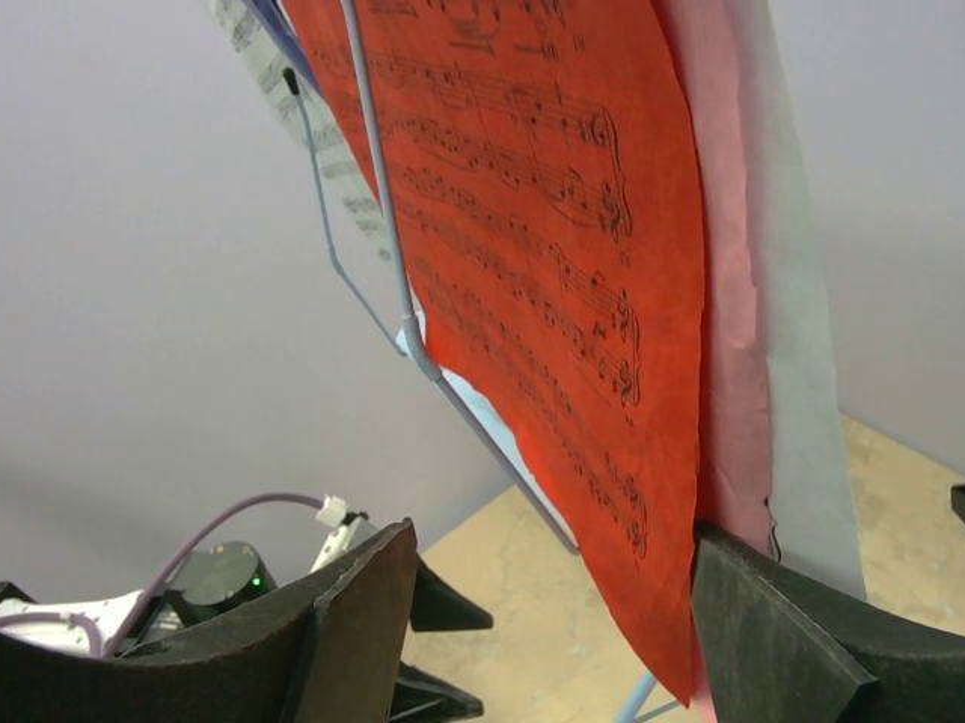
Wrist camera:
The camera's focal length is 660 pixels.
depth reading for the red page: 12.5 centimetres.
